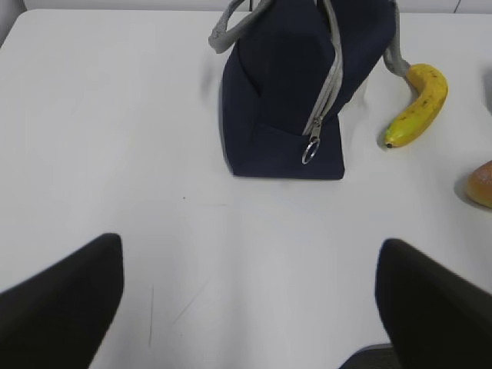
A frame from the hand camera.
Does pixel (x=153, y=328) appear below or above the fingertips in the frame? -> below
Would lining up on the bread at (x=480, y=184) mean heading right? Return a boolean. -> true
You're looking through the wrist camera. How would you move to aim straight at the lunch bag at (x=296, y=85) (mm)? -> right: 45mm, up: 19mm
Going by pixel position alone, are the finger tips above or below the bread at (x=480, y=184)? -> below
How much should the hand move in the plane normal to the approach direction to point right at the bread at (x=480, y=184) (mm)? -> right: 267mm, down: 98mm
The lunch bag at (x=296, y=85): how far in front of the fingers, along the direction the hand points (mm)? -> roughly 270mm
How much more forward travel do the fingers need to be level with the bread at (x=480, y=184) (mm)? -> roughly 307mm
